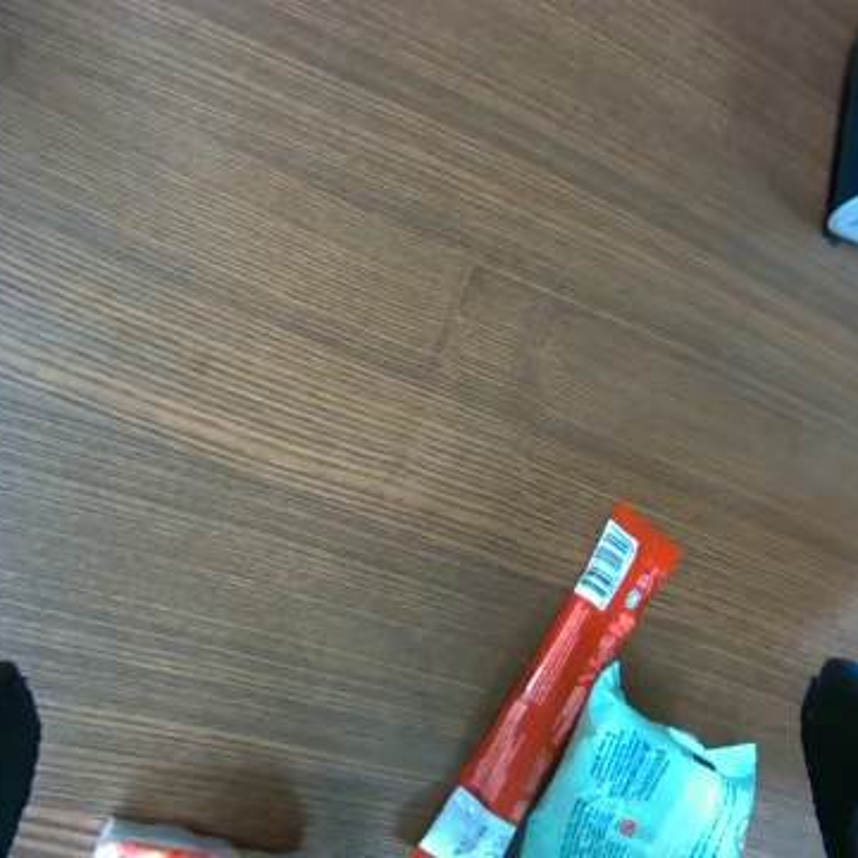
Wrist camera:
Input: Work out how much the end effector should move sideways and vertically to point at the packet near (x=651, y=797). (in cm) Leave out the unit. Use signs: + is right and up.
Output: (8.0, -16.2)
Input: What depth does the camera see the packet near (x=651, y=797) at (cm)? Leave out the unit.
Output: 27.0
Input: Measure the sideways offset of the red stick pack near (x=630, y=563) from the jaws. (in cm) Leave out the unit. Use signs: + is right.
Output: 8.2
Input: how far till the fingertips are even with the red stick pack near (x=630, y=563)
(in cm) Leave out the unit.
Output: 18.4
